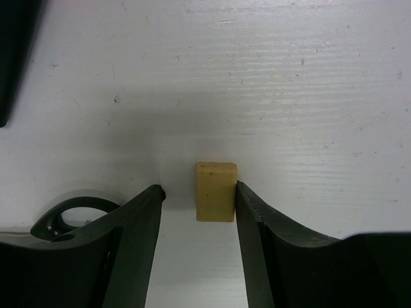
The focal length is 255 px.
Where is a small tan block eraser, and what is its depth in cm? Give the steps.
Position in the image: (216, 191)
Opposite edges: (215, 221), (217, 162)
Size in pixels = √((217 − 215)² + (221 − 162)²) = 59 px
Real size ≈ 3.5 cm
Distance = focal length × real size / size in pixels = 255 × 3.5 / 59 = 15.1 cm
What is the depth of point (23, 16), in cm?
10.8
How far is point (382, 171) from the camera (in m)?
0.143
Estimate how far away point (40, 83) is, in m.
0.128
